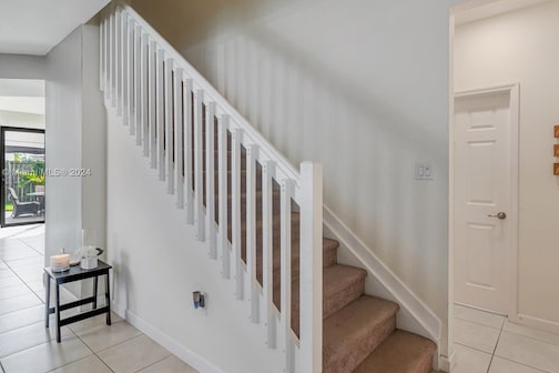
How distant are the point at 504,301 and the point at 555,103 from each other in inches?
71.0

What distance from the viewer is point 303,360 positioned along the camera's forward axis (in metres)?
1.56

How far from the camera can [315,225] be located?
1.46 metres

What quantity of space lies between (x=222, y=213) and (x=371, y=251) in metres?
1.22

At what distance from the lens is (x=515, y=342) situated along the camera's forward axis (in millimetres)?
2464

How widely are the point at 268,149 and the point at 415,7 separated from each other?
1527 mm

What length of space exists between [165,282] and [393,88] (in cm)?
216

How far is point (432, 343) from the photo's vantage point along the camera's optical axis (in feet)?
6.96

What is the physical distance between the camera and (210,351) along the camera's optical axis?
83.4 inches

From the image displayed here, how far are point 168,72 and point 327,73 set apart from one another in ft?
4.11

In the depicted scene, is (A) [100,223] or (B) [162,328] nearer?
(B) [162,328]

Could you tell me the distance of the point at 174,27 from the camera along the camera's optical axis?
425 centimetres

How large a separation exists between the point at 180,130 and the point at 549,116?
117 inches

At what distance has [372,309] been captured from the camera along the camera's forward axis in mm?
2215

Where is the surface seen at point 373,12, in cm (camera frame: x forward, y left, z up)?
(237, -71, 132)

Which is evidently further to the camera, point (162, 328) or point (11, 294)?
point (11, 294)

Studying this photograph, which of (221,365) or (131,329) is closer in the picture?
(221,365)

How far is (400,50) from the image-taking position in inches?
87.9

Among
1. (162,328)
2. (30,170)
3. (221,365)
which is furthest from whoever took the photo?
(30,170)

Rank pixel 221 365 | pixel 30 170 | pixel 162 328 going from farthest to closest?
pixel 30 170 > pixel 162 328 > pixel 221 365

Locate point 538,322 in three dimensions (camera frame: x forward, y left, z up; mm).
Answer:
(2678, -2223, -1162)

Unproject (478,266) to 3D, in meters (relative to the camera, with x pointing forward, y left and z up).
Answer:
(3.07, -1.95, -0.78)

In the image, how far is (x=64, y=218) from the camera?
338 centimetres
